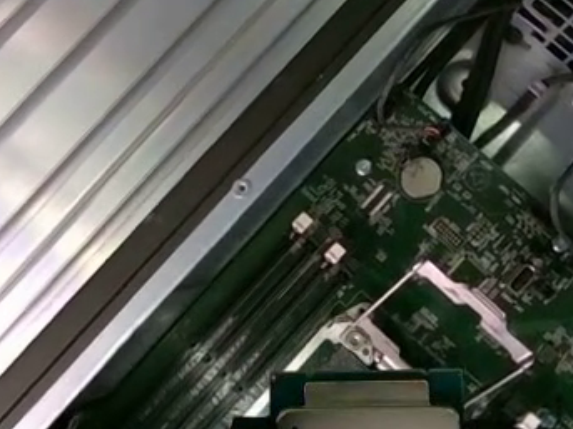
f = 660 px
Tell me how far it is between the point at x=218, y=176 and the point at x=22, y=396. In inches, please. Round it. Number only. 3
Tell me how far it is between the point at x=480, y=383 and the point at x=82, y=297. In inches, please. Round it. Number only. 8
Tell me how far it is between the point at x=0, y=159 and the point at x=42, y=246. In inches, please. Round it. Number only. 2
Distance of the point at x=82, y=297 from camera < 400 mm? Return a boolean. true
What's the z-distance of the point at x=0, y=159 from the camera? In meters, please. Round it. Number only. 0.37
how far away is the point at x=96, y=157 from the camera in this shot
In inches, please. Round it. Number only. 14
